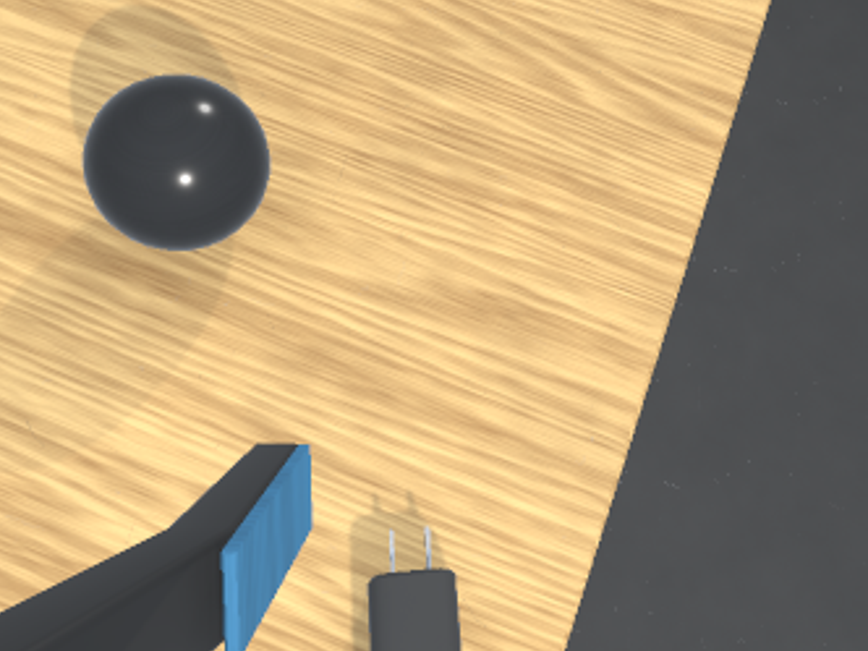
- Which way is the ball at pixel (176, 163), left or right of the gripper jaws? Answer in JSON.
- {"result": "left"}
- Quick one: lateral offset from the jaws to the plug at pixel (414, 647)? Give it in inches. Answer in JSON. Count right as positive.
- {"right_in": -2.0}
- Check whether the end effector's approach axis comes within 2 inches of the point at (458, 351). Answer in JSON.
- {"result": false}
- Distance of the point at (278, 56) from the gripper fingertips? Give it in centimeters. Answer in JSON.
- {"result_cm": 36.9}
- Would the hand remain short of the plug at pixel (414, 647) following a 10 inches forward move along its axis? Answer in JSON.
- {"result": false}
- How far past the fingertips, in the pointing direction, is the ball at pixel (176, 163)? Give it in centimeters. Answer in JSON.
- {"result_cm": 21.9}
